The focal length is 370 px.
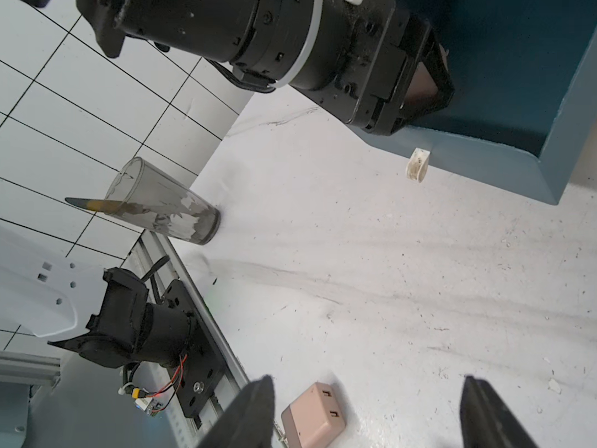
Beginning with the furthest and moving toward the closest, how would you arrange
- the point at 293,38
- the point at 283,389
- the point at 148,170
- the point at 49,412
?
the point at 49,412
the point at 148,170
the point at 283,389
the point at 293,38

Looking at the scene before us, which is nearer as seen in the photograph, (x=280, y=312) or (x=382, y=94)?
(x=382, y=94)

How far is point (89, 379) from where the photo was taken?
69.3 centimetres

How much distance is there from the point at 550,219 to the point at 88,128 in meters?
0.688

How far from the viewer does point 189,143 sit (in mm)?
754

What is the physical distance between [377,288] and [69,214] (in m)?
0.577

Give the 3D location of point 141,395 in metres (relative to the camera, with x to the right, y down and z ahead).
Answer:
(-0.188, 0.196, 0.527)

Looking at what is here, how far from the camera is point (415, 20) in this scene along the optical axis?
17.6 cm

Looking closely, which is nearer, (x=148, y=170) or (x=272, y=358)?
(x=272, y=358)

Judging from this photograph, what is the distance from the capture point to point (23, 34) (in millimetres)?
586

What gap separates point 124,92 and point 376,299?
0.549 metres

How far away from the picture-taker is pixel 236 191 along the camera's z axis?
629mm

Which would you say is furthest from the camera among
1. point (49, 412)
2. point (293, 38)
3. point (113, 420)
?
point (49, 412)

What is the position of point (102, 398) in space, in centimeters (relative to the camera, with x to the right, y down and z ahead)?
(-27.9, 23.6, 63.7)

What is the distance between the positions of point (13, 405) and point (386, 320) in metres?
0.688

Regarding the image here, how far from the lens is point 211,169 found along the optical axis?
28.39 inches

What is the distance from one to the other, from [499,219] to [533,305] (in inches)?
2.94

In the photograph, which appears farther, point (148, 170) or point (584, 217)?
point (148, 170)

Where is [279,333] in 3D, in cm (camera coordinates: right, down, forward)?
(-1.7, 11.4, 44.2)

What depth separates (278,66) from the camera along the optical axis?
18.1 cm

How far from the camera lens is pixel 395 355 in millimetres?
332

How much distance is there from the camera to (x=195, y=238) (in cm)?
61.4

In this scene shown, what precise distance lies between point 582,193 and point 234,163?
1.756 feet
